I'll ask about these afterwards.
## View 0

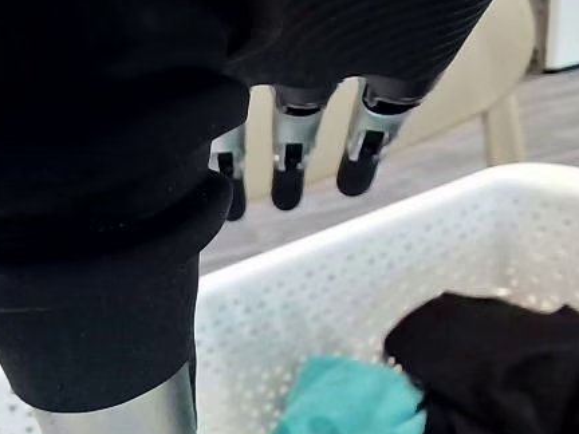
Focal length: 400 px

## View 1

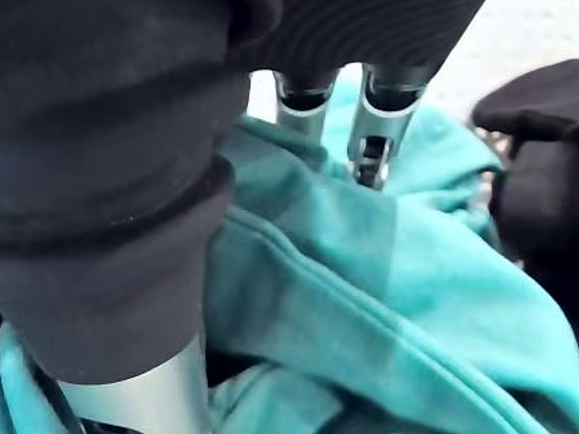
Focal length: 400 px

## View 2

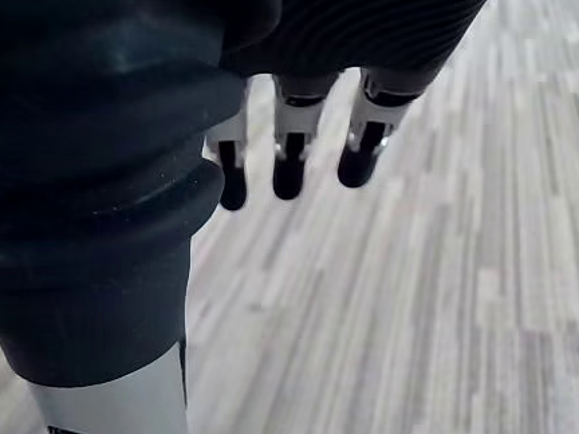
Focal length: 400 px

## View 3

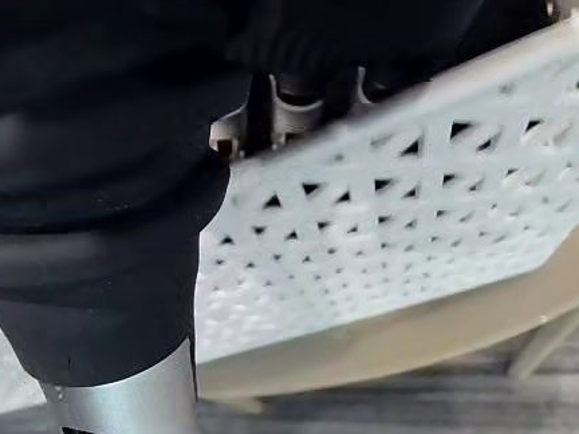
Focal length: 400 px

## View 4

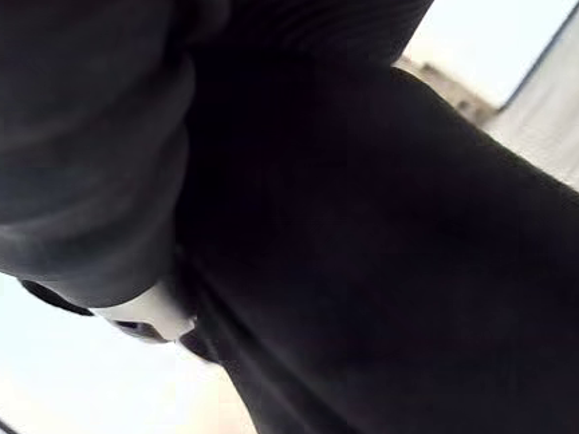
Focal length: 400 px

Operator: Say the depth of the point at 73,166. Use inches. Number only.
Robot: 2.7
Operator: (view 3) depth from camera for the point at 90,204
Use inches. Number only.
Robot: 2.3
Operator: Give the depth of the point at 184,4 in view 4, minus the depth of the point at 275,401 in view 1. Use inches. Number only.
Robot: -1.5
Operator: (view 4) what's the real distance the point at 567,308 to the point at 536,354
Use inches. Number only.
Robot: 0.5
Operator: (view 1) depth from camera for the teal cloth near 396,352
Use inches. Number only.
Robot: 3.9
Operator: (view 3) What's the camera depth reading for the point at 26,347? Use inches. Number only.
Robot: 2.6
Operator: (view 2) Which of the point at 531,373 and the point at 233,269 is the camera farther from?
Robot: point at 233,269
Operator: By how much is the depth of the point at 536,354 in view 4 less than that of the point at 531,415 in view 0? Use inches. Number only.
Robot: 4.1
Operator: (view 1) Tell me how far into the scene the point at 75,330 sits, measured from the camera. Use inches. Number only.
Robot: 2.4
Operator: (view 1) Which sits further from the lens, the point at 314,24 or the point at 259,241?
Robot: point at 259,241
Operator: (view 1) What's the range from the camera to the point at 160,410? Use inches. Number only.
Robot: 2.7
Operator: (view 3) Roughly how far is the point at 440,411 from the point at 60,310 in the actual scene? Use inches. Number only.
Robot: 24.1
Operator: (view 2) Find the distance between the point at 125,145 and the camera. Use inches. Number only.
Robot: 2.0
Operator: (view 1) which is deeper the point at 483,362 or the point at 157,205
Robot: point at 483,362
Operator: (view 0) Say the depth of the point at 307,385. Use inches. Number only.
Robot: 10.1
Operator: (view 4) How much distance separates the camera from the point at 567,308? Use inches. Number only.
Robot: 3.5
